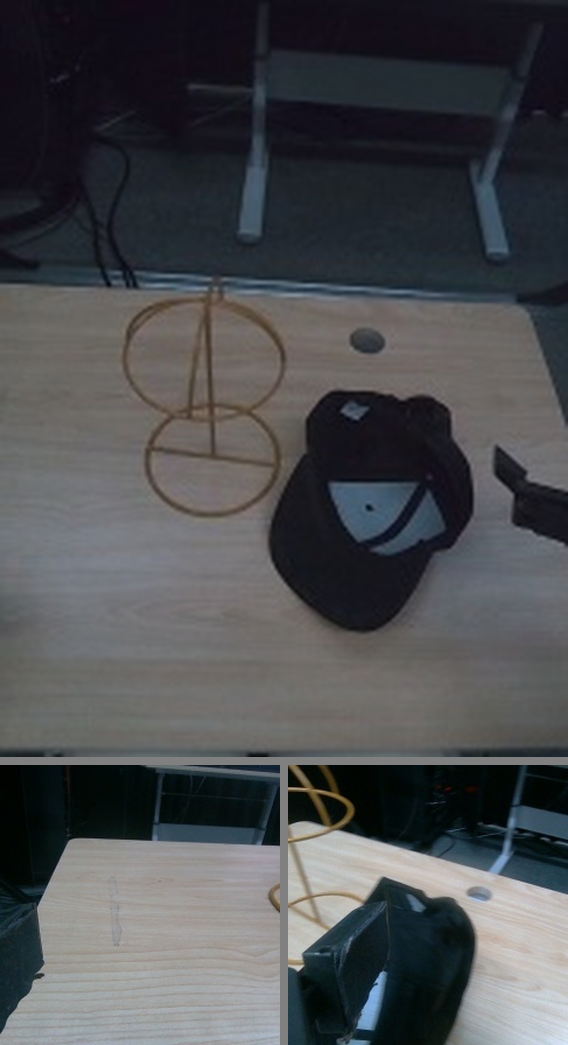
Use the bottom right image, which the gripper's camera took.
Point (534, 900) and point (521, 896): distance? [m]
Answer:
0.03 metres
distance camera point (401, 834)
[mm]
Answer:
1819 millimetres
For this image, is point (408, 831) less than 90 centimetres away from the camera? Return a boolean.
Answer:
False
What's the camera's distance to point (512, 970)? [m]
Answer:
0.35 metres
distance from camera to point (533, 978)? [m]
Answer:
0.34 metres
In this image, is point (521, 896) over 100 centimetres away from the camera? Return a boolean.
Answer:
False
